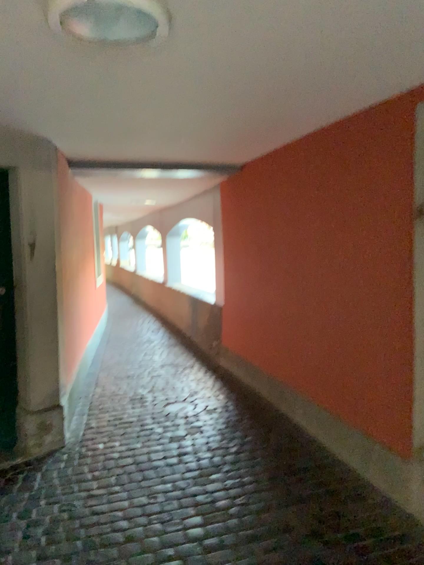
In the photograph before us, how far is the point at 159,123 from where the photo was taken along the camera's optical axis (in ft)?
8.85

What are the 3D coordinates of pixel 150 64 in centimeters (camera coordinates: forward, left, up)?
(183, 24, 83)

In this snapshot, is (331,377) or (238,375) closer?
(331,377)

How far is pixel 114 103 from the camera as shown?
230cm

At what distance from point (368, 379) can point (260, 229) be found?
175 cm

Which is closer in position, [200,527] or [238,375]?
[200,527]

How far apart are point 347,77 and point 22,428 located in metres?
2.84

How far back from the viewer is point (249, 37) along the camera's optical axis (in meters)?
1.61

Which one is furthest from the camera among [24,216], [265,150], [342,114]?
[265,150]

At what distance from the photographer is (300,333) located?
3453 mm

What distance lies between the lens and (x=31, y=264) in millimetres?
3098

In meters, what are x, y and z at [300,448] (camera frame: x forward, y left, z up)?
(3.14, -0.60, -1.15)

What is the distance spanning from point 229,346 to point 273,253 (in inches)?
59.5

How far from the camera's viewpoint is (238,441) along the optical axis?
10.6ft

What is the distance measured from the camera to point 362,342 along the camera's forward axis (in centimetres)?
275

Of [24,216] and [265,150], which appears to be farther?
[265,150]

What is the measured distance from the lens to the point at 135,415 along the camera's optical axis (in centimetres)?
372

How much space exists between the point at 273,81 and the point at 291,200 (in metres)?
1.51

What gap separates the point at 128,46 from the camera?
1.67 metres

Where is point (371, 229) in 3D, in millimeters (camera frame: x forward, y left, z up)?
(2627, -892, 261)

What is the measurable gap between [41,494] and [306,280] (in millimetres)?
2131

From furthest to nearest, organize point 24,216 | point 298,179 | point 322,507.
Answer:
point 298,179 → point 24,216 → point 322,507

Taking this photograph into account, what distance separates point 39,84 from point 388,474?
8.40 feet
